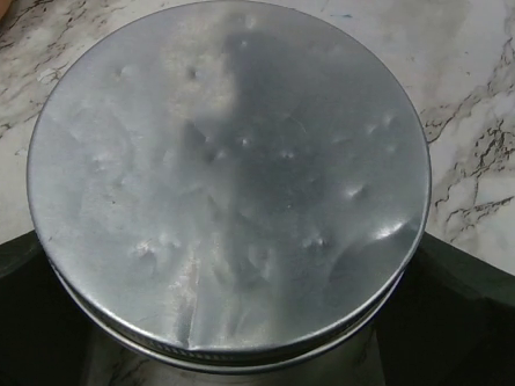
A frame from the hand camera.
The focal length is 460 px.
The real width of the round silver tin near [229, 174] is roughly 3.1 inches.
